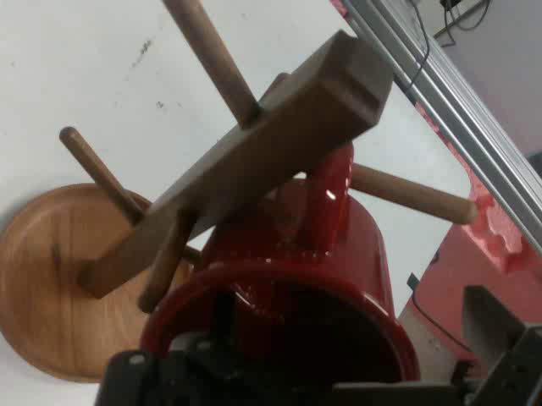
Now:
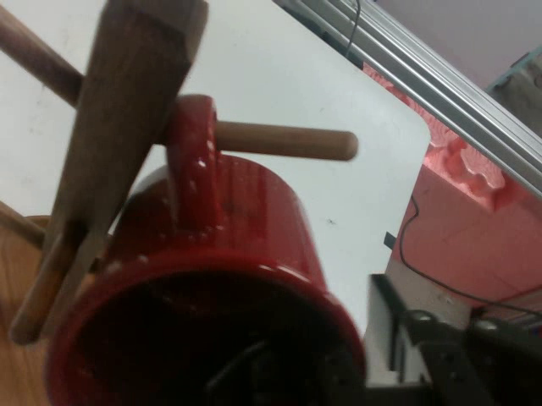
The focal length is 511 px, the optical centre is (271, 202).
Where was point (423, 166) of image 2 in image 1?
hidden
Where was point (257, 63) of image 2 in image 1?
hidden
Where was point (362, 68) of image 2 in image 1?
[413, 107]
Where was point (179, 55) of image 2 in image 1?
[369, 117]
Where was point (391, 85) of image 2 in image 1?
[438, 129]
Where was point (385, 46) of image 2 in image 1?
[443, 93]
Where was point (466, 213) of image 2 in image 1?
[477, 268]
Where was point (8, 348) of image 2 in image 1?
[58, 299]
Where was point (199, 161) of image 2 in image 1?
[339, 196]
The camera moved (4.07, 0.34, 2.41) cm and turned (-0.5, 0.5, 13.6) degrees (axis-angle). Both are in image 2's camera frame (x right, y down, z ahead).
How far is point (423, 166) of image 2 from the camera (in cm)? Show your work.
Match in image 1: hidden, so can't triangulate
Estimated depth ~ 101.9 cm
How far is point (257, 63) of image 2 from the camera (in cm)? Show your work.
Match in image 1: hidden, so can't triangulate
Estimated depth ~ 58.8 cm
